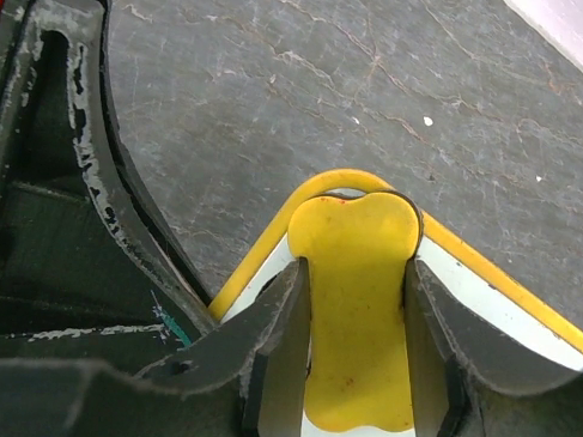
Tell me how far into the scene the spot at [430, 359] sits, measured from the camera. Measure in cm.
Answer:
Roughly 8.9 cm
Has the spot at [246, 374] got more than 3.6 cm of space between it and the camera?
Answer:
Yep
The spot at [126, 2] — depth? Measure in cm.
Answer:
Roughly 31.8 cm
Depth reading at the spot at [19, 343]? Measure in cm.
Answer:
Roughly 13.4 cm
Would you say the spot at [433, 5] lies more than 80 cm from where the camera is?
Answer:
Nope
